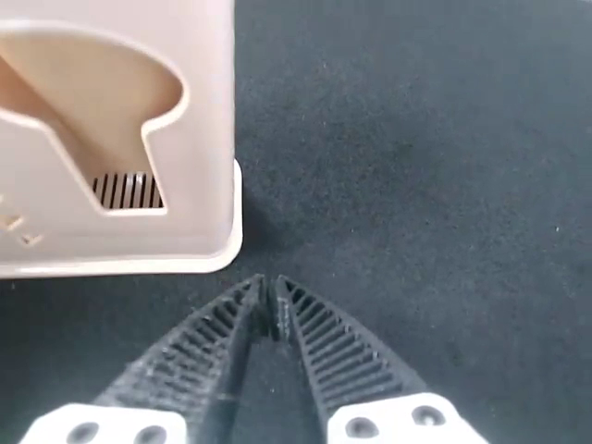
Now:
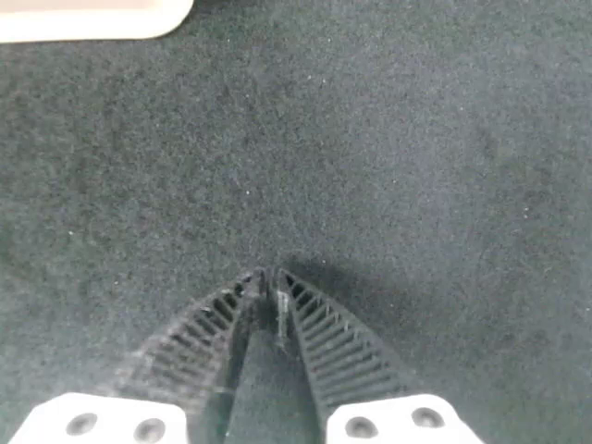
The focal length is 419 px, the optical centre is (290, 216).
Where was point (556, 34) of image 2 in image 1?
[495, 272]
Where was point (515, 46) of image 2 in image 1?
[466, 281]
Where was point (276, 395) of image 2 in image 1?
out of view
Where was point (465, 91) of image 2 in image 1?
[432, 312]
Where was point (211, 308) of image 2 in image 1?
on the gripper
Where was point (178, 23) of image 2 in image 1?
[231, 259]
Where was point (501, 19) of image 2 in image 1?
[454, 262]
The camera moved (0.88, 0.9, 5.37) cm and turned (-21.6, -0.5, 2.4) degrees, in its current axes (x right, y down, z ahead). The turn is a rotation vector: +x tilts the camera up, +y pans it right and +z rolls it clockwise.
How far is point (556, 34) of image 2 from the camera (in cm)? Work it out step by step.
Match in image 1: (495, 272)
Lens distortion: small
Without the rotation = (495, 272) rotated by (21.6, 0.5, -2.4) degrees = (504, 102)
Shift in y = 102 - 34 = 68 px
Pixels from centre = 102 - 216 = -114 px
Depth = (focal length × move down - pixels from centre × move ahead) / shift = (419 × 0.9 - (-114) × 5.37) / 68 = (377.1 - (-612.18)) / 68 = 989.28 / 68 = 14.5 cm
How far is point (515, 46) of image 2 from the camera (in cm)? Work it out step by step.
Match in image 1: (466, 281)
Lens distortion: small
Without the rotation = (466, 281) rotated by (21.6, 0.5, -2.4) degrees = (473, 113)
Shift in y = 113 - 46 = 67 px
Pixels from centre = 113 - 216 = -103 px
Depth = (focal length × move down - pixels from centre × move ahead) / shift = (419 × 0.9 - (-103) × 5.37) / 67 = (377.1 - (-553.11)) / 67 = 930.21 / 67 = 13.9 cm
